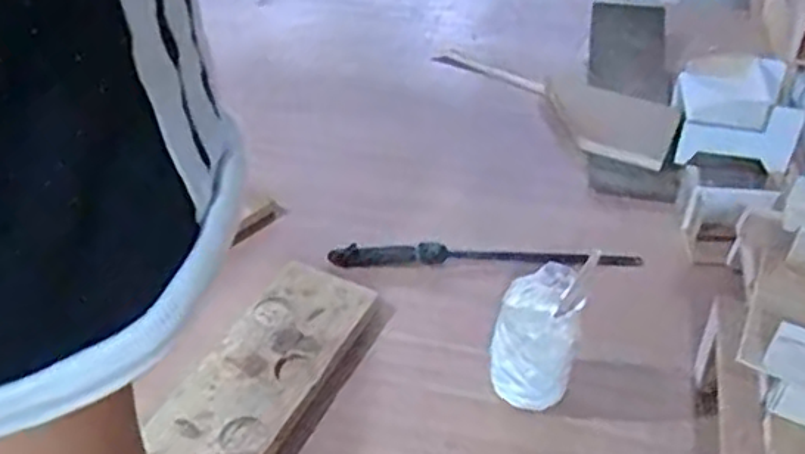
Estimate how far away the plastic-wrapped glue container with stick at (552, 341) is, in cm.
67.2
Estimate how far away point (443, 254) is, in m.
0.811
